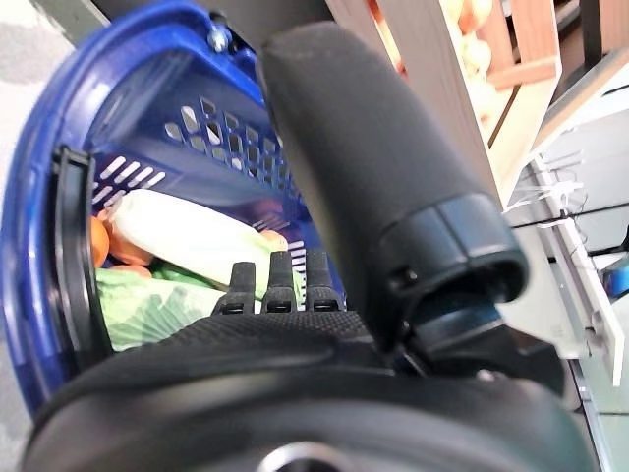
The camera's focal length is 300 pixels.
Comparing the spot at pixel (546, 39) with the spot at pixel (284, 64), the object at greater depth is the spot at pixel (546, 39).
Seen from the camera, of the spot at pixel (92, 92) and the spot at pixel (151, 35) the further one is the spot at pixel (151, 35).
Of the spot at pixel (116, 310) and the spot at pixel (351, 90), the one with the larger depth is the spot at pixel (116, 310).
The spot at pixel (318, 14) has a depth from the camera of 36 cm.
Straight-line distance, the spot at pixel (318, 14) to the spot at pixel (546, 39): 46 cm.
